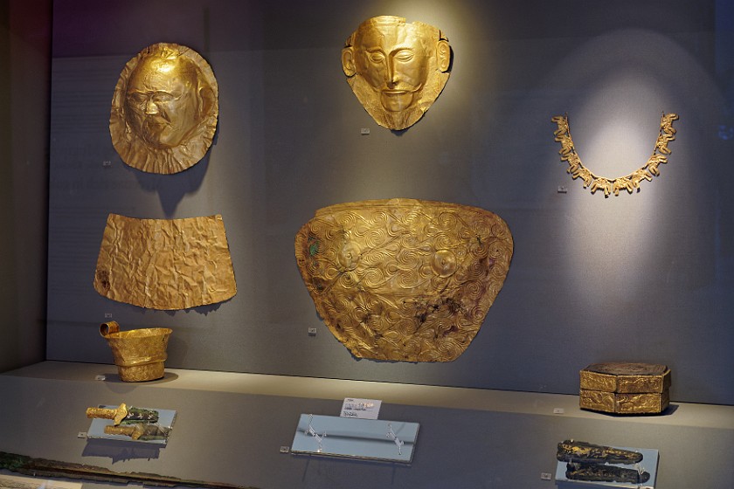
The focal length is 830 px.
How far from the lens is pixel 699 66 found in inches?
138

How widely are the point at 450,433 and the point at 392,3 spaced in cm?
200

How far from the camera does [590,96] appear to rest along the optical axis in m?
3.65

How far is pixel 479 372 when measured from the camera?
12.6 ft

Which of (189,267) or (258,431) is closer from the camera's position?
(258,431)

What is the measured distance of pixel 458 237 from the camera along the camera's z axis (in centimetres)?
383

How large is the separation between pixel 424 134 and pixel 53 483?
2.32 meters

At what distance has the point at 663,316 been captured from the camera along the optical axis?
3588 millimetres

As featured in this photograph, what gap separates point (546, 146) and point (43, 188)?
2723mm

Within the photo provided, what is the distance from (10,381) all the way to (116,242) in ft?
2.85

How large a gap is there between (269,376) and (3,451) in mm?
1311

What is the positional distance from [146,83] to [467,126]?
1.64 m

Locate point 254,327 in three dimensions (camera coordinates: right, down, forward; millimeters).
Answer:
(-568, 422, 4199)

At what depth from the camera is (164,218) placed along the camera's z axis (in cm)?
436

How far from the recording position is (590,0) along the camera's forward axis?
12.0ft

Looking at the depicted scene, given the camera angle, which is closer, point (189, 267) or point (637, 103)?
point (637, 103)

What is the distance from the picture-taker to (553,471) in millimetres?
3211

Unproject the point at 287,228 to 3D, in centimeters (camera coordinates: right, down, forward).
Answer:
(-40, -8, 413)

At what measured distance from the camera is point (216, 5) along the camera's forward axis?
426 centimetres

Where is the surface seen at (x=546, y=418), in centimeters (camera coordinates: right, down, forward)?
(72, 70, 332)
